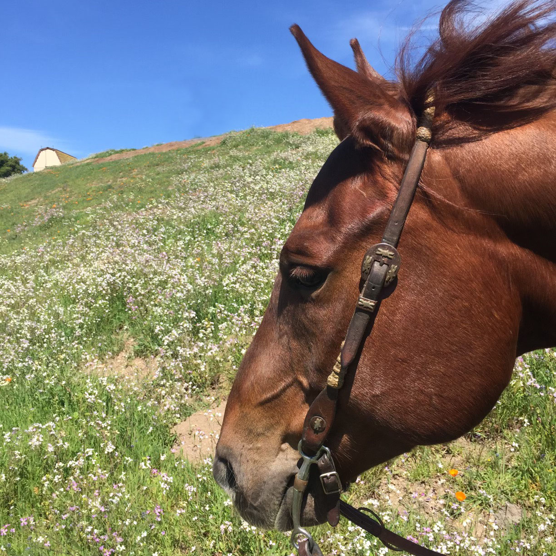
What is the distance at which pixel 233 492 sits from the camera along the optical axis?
64.3 inches

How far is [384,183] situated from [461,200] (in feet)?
0.77

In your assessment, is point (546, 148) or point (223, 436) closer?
point (546, 148)

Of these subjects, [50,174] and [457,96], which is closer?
[457,96]

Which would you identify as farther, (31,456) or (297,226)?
(31,456)

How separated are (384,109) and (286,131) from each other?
2753 centimetres

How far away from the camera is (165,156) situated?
26812 millimetres

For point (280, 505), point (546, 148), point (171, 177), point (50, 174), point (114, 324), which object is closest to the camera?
point (546, 148)

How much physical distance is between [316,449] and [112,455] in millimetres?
2727

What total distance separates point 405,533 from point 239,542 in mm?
1027

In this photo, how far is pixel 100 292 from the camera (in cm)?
640

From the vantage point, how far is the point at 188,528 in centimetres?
280

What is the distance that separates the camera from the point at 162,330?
5.21 metres

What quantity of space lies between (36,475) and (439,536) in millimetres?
2987

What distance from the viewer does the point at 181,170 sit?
20.5 m

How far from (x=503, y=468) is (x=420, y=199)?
97.7 inches

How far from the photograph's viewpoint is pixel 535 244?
133cm

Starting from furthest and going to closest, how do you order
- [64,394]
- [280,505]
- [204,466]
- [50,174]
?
[50,174] → [64,394] → [204,466] → [280,505]

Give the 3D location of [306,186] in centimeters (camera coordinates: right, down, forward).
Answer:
(66, -211, 984)

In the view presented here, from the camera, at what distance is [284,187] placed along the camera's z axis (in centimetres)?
1009

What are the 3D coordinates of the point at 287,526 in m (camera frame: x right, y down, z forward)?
(0.04, 0.94, 1.61)

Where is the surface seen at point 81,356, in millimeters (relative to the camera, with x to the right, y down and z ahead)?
(-2303, 926, 5027)

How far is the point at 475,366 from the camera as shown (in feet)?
4.21
